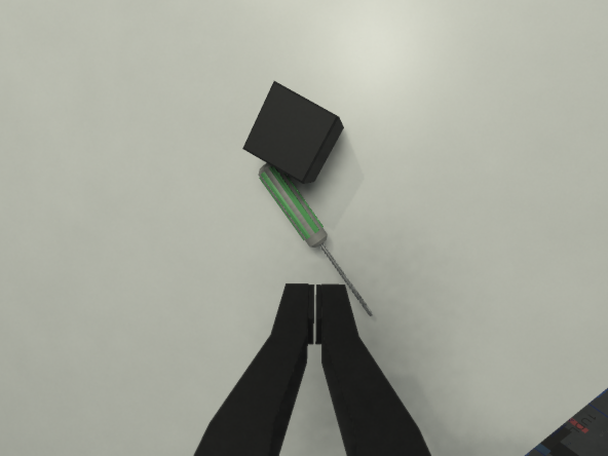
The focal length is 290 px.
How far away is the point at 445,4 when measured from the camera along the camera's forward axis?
20.0cm

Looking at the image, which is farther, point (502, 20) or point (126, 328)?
point (126, 328)

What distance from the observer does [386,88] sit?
0.218 meters

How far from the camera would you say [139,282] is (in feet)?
0.980

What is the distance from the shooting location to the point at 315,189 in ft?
0.799

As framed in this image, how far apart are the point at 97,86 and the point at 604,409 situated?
1.459m

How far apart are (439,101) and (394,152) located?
0.048 metres

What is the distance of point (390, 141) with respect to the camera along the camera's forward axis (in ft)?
0.736

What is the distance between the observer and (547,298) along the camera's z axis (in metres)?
0.222

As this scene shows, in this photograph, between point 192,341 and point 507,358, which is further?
point 192,341

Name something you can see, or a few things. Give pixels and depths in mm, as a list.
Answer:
- screwdriver [301, 217]: 231 mm
- cube [293, 134]: 191 mm

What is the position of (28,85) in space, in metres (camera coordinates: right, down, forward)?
(-0.264, -0.137, 0.282)

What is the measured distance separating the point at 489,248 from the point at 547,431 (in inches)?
6.68

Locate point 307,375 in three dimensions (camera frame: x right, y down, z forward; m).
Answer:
(0.004, 0.141, 0.279)

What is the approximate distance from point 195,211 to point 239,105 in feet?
0.337

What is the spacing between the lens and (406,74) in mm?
214

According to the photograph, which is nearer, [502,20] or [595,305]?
[502,20]

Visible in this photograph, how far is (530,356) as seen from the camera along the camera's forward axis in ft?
0.764
